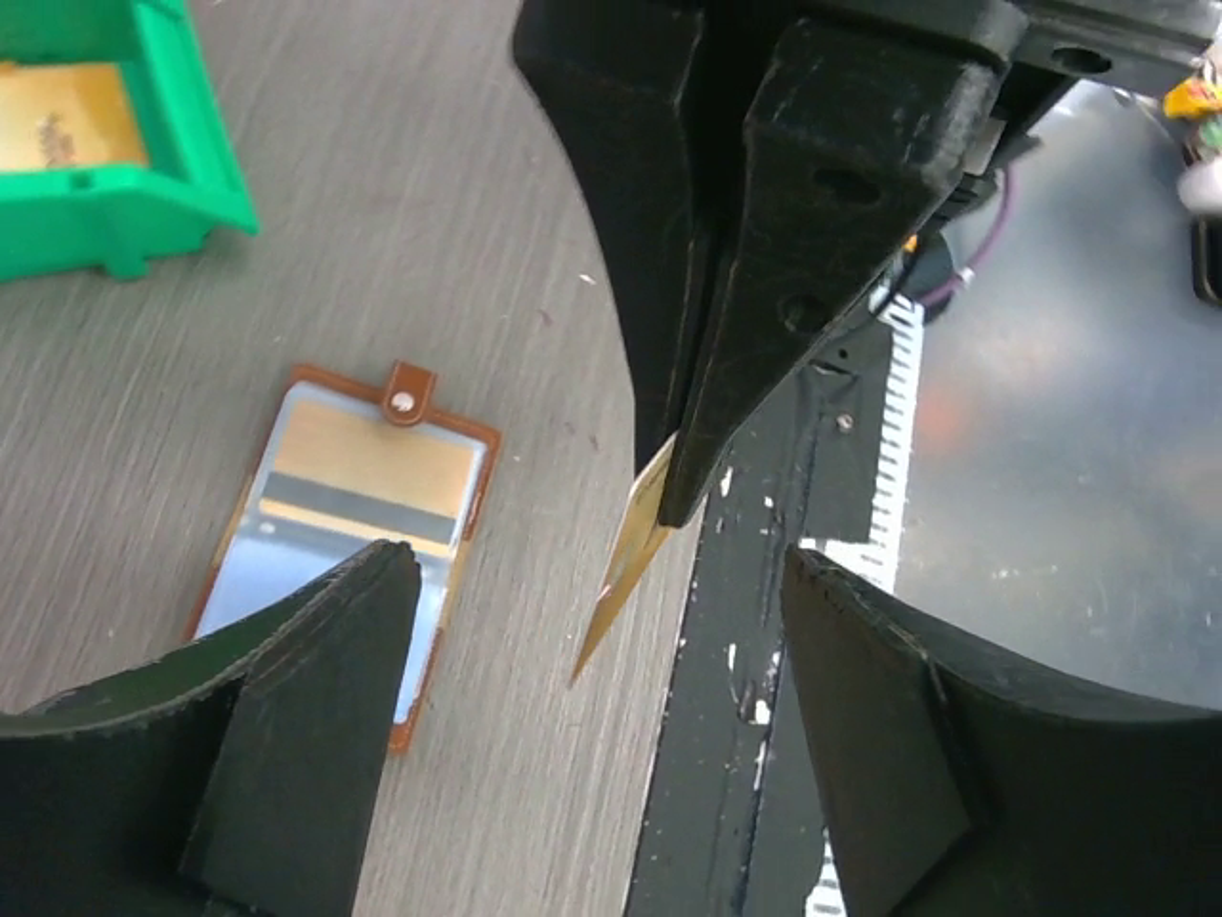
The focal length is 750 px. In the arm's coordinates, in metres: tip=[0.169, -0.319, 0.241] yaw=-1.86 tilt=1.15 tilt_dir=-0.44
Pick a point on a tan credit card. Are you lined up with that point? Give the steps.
Tan credit card: at (65, 115)
Going straight down, the gripper lands at: (453, 614)
Gap right in the image: about -0.186 m
Gap up in the image: about 0.217 m
Image right, in the arm's axes = (cos(yaw), sin(yaw)) = (cos(-1.86), sin(-1.86)) = (-0.285, -0.958)
Image up, in the arm's axes = (-sin(yaw), cos(yaw)) = (0.958, -0.285)
Move = gap right * image right + gap up * image up = -0.186 * (-0.285, -0.958) + 0.217 * (0.958, -0.285) = (0.261, 0.116) m
Target = tip + move = (0.169, -0.319) + (0.261, 0.116) = (0.430, -0.203) m
Length of the move = sqrt(0.261^2 + 0.116^2) = 0.286 m
Lined up (within 0.02 m)? 0.286 >= 0.02, so no
